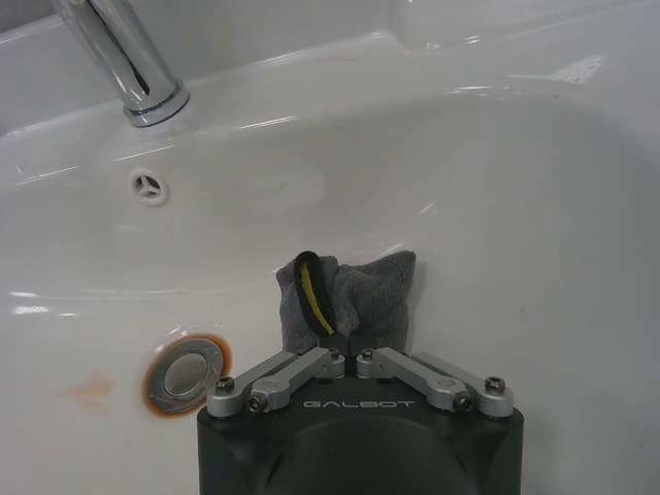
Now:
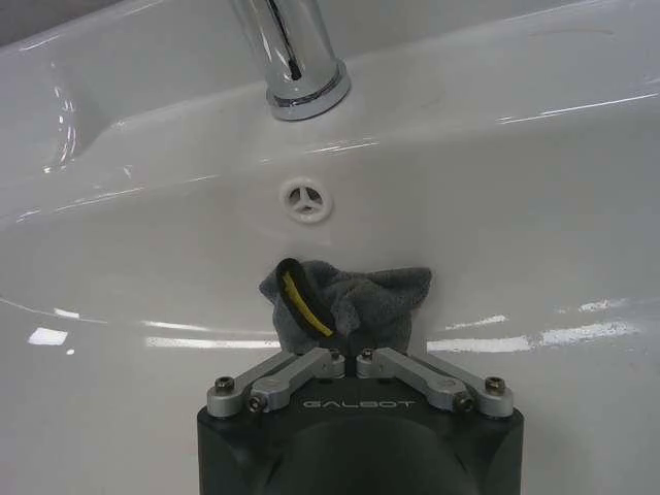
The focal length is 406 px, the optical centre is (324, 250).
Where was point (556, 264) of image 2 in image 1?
[332, 227]
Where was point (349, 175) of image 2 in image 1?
[176, 165]
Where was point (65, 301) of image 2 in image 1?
out of view
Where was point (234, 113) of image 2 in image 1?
[105, 122]
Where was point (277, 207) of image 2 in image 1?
[128, 193]
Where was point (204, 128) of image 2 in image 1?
[80, 134]
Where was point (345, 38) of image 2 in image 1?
[189, 63]
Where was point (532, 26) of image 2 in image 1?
[318, 54]
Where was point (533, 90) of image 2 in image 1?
[302, 100]
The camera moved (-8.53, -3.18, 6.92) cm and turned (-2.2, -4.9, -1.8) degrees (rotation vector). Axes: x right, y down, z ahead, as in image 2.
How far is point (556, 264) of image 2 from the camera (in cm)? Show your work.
Same point in image 1: (332, 227)
Lens distortion: small
Corrected for the turn = (332, 227) rotated by (2.2, 4.9, 1.8) degrees = (368, 212)
Disparity in x = 368 - 556 = -188 px
Pixels from centre = 368 - 324 = 44 px
Depth = (focal length * move right - pixels from centre * move ahead) / disparity = (406 * (-8.53) - 44 * 6.92) / (-188) = (-3463.18 - 304.48) / (-188) = -3767.66 / (-188) = 20.0 cm
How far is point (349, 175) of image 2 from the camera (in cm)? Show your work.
Same point in image 1: (176, 165)
Lens distortion: small
Corrected for the turn = (176, 165) rotated by (2.2, 4.9, 1.8) degrees = (216, 147)
Disparity in x = 216 - 349 = -133 px
Pixels from centre = 216 - 324 = -108 px
Depth = (focal length * move right - pixels from centre * move ahead) / disparity = (406 * (-8.53) - (-108) * 6.92) / (-133) = (-3463.18 - (-747.36)) / (-133) = -2715.82 / (-133) = 20.4 cm
